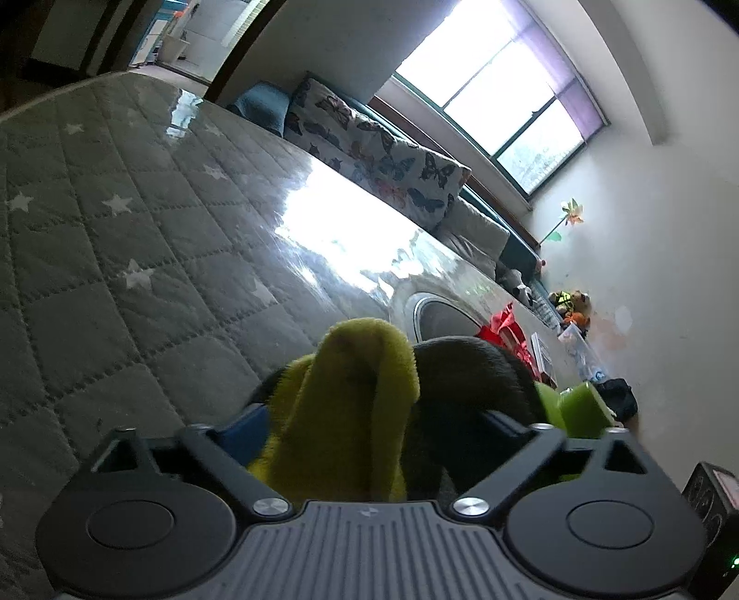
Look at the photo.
> Need depth of the spot at pixel (480,283) from the camera. Answer in centimetres.
66.0 centimetres
> Verify: the spot at pixel (463,283) has smaller depth from the camera than the spot at pixel (124,285).
No
> Which of the spot at pixel (349,141) and the spot at pixel (483,301) is the camera farther from?
The spot at pixel (349,141)
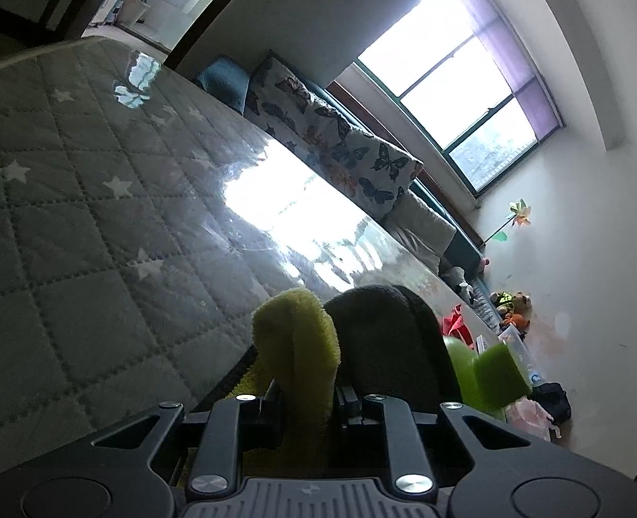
> Need depth of the spot at pixel (226,224) from the camera. Answer in centimetres.
28.2 centimetres
> Verify: the spot at pixel (243,36) has smaller depth from the camera than the spot at pixel (525,229).
Yes
> Which of the spot at pixel (305,129) and the spot at pixel (267,229) is the camera farther from?
The spot at pixel (305,129)
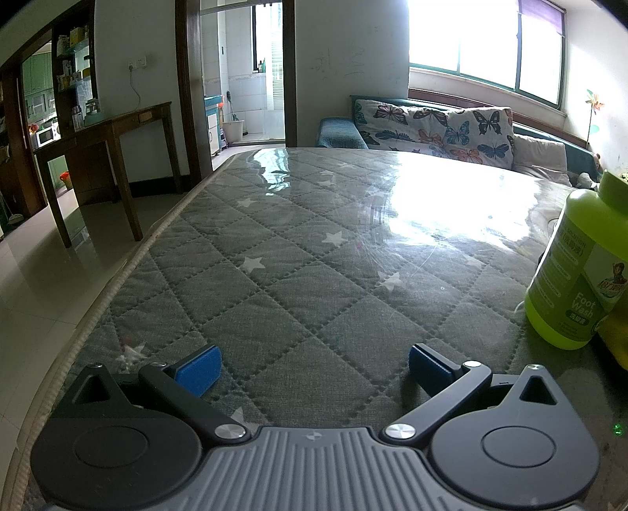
> Need depth of the spot at pixel (361,67) from the camera. Answer in centimetres.
154.0 centimetres
> Verify: the spot at pixel (205,169) has smaller depth from the camera than the spot at pixel (230,382).
No
> Which of the spot at pixel (111,96) and the spot at pixel (138,123) is the camera farther from?
The spot at pixel (111,96)
